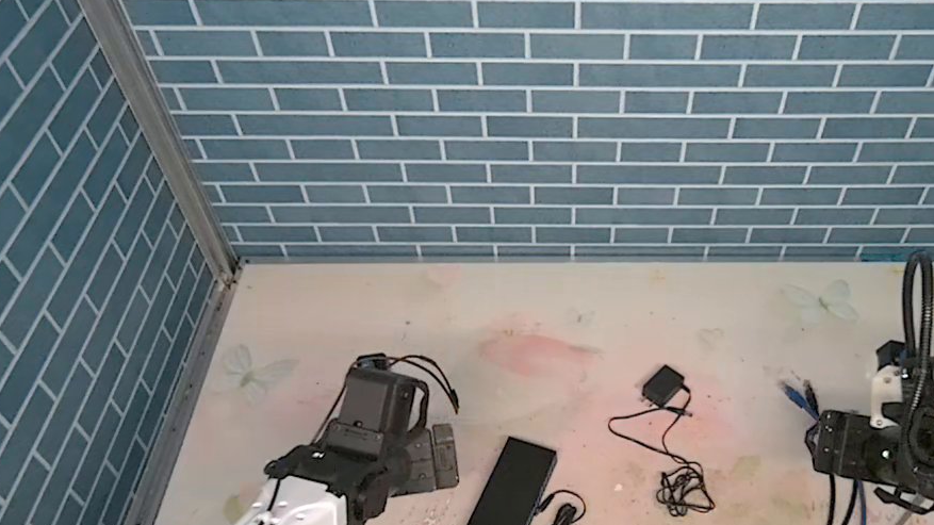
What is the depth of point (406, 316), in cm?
117.4
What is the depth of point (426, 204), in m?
1.201
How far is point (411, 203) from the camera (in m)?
1.203
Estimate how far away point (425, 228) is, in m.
1.234
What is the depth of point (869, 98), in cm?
105.6
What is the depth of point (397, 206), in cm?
119.7
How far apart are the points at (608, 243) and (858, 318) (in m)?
0.401
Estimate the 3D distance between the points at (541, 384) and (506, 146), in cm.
34.2
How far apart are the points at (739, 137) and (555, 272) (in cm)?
34.5
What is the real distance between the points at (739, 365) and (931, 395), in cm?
43.1
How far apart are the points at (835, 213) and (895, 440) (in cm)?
55.0
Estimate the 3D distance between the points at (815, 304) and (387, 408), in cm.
74.3
